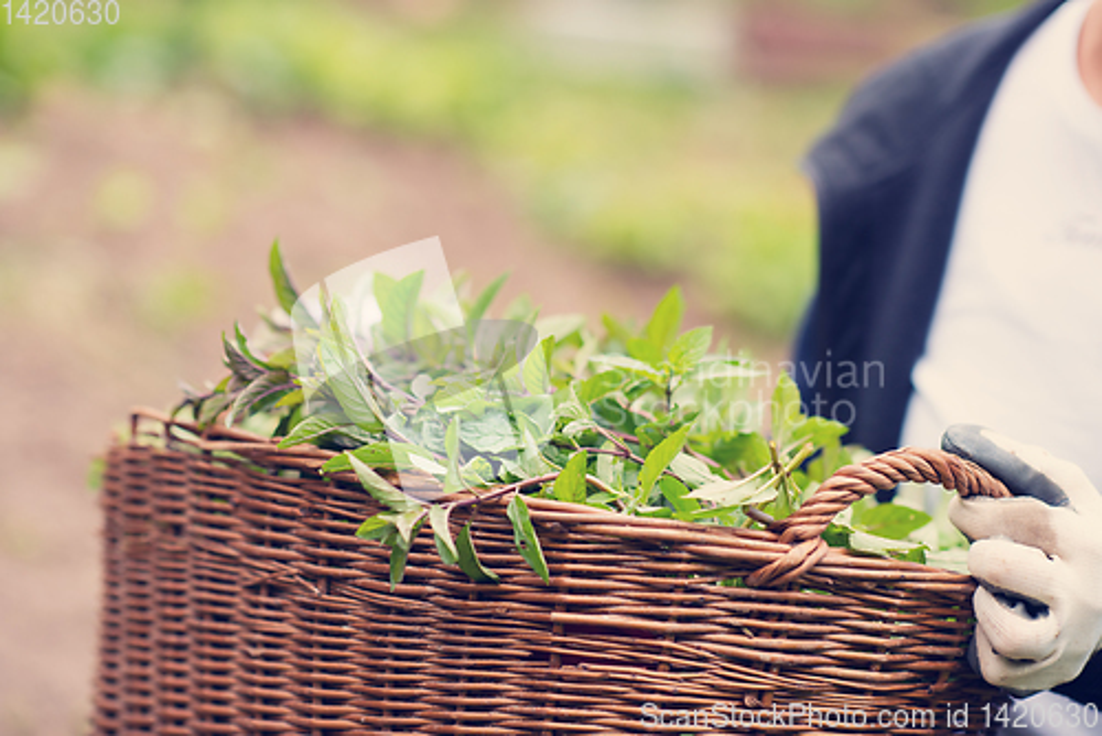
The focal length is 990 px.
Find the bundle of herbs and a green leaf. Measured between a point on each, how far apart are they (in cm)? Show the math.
Bundle of herbs: at (534, 417), depth: about 48.2 cm
Green leaf: at (737, 492), depth: about 47.5 cm
Difference in the image plane: about 10.3 cm
Depth difference = 48.2 - 47.5 = 0.7 cm
Straight-line distance = sqrt(difference in the image plane^2 + depth difference^2) = sqrt(10.3^2 + 0.7^2) = 10.3 cm
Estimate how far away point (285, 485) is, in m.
0.50
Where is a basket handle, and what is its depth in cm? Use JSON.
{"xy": [860, 488], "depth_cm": 44.6}
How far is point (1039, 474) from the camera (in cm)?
47.0
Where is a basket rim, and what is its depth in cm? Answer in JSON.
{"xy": [536, 505], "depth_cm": 45.2}
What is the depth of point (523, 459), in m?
0.47
